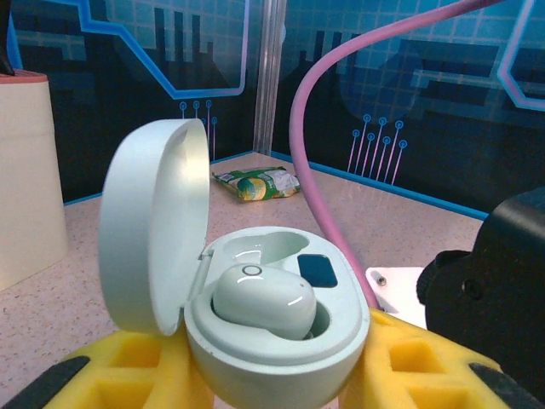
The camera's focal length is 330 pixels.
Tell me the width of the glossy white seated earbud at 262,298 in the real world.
1.2 centimetres
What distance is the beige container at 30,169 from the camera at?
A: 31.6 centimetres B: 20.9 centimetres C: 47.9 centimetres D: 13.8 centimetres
A
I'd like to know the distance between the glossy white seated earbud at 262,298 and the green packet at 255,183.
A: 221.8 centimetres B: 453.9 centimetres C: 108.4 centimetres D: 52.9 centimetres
D
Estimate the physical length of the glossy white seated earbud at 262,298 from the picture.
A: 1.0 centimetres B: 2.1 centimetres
B
